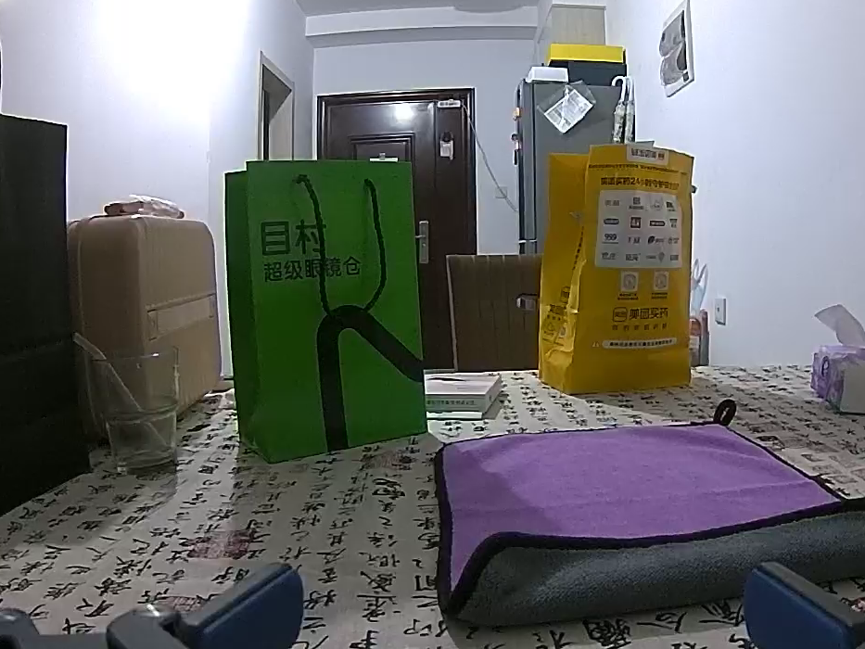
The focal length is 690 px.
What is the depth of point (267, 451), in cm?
59.2
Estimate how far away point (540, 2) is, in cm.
427.7
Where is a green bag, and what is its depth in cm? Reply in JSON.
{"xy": [321, 239], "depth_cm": 59.2}
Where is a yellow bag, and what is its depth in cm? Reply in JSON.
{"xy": [614, 327], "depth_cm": 84.2}
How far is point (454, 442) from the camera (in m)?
0.626
